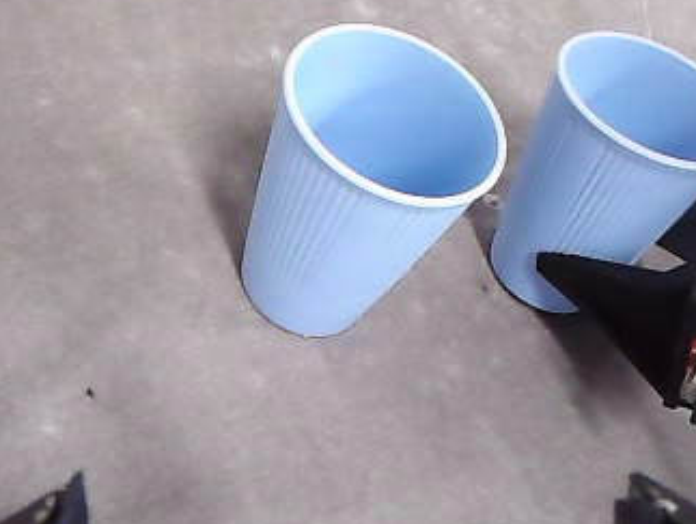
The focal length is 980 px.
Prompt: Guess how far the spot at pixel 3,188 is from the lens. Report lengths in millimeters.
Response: Approximately 402 mm.

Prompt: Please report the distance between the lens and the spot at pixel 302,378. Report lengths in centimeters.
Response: The camera is 39.7 cm from the spot at pixel 302,378.

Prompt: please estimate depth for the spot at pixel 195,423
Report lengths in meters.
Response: It's 0.368 m away.

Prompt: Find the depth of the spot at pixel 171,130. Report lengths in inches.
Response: 17.9 in.

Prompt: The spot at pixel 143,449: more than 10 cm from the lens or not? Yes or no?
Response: Yes

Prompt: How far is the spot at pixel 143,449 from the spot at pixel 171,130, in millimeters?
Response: 163 mm

